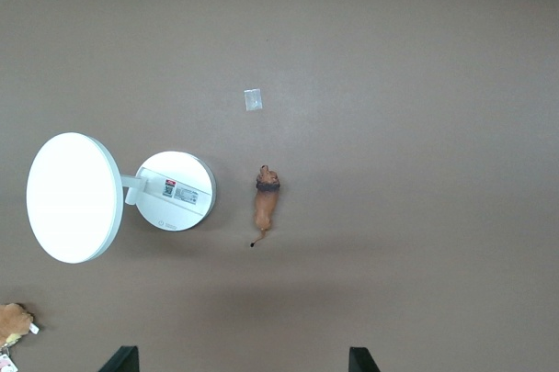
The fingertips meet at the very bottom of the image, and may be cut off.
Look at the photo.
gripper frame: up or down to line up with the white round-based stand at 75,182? up
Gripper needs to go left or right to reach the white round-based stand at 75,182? left
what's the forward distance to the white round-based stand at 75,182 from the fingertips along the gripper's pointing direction 16 centimeters
